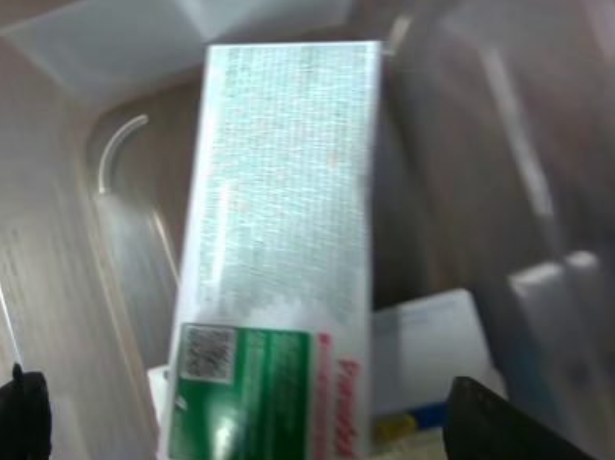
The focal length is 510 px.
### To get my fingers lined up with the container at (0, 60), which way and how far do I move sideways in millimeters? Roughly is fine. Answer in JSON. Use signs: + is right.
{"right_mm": -90}

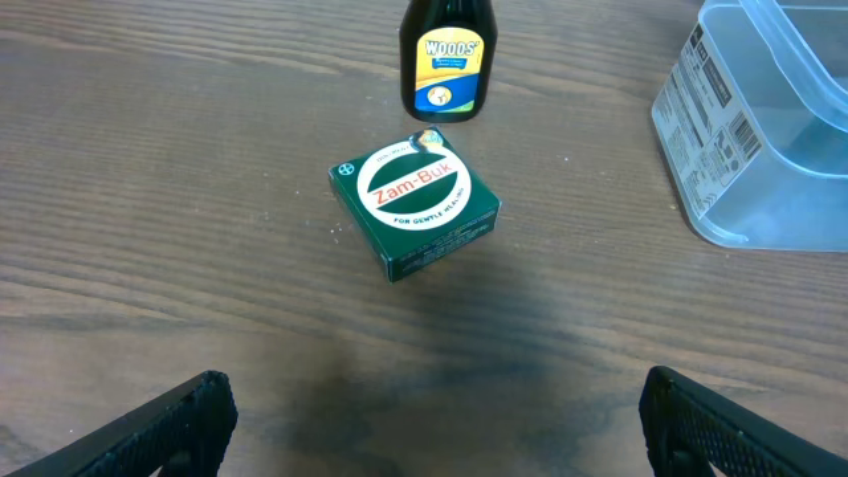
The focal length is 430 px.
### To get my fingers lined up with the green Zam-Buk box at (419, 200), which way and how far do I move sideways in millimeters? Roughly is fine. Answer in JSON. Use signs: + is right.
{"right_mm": -3}

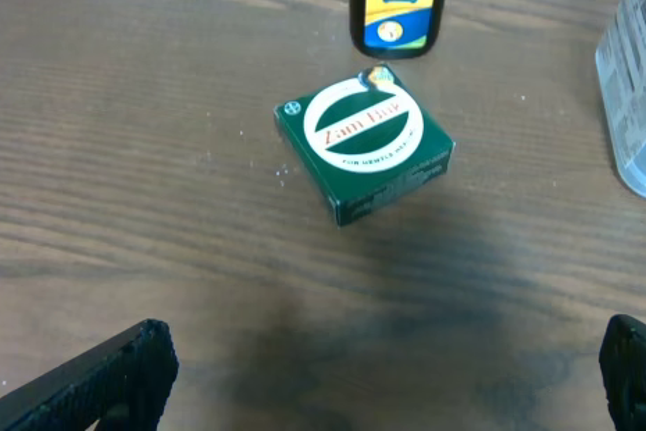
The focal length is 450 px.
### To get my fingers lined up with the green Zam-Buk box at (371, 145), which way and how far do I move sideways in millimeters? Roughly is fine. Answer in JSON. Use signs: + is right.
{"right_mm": -2}

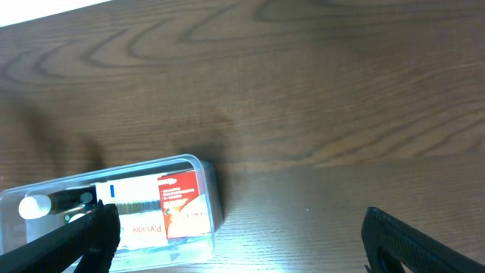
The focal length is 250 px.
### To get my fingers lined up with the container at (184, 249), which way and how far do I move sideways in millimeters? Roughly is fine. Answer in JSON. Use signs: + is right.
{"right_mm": -80}

